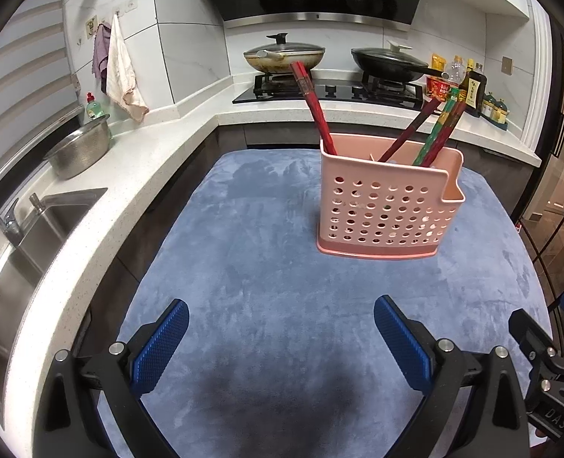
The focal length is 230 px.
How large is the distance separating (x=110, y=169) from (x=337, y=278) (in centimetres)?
57.1

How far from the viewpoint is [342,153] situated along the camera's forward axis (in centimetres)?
25.9

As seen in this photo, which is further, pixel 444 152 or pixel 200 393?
pixel 444 152

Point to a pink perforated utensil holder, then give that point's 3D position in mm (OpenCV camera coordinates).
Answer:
(387,209), at (117, -22, 237)

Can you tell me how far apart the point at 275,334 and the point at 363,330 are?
10.0 cm

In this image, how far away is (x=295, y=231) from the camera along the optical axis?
342 mm

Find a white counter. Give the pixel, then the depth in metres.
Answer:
(136, 168), 0.420 metres

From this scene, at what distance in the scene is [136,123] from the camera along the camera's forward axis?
649 mm

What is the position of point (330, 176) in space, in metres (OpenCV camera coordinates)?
(0.049, -0.053, 0.225)

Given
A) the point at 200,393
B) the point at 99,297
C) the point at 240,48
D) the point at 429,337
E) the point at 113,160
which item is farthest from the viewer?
the point at 240,48

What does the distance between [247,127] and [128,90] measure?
419 mm

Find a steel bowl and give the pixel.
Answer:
(79,151)

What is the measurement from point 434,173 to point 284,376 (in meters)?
0.259

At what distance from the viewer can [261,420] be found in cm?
17.0

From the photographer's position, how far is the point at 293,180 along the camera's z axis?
0.430m

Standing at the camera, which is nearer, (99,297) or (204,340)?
(204,340)

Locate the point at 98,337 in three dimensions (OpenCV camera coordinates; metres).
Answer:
(-0.287, 0.170, 0.242)

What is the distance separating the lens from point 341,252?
30.3 centimetres

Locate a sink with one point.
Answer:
(24, 244)

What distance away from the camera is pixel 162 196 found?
0.432m

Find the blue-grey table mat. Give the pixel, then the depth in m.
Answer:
[260,287], 0.281 m

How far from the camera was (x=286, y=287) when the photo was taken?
0.915ft
